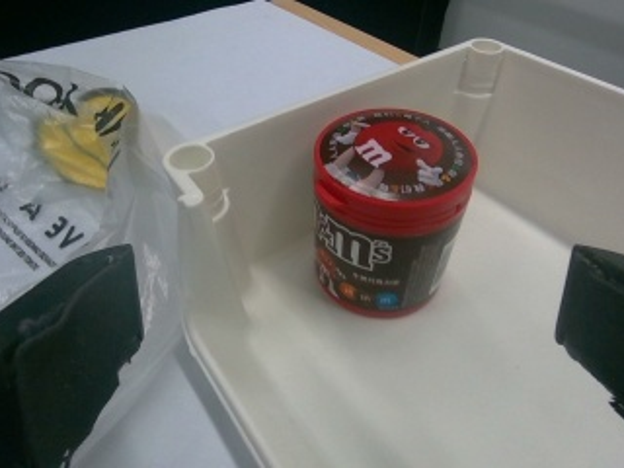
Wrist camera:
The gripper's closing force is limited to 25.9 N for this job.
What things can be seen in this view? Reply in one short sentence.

There is a red and brown M&M's tub in a white plastic bin, a clear plastic bag beside it, and dark gripper fingers at the edges.

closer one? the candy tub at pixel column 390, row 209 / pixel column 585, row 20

the candy tub at pixel column 390, row 209

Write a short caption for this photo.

Candy tub in a white bin

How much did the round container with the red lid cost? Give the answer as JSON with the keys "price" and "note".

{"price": null, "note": "The price can't be told from the photo."}

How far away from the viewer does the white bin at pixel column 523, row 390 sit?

17.5 centimetres

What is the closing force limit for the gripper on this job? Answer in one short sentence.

The closing force limit is 25.9 N.

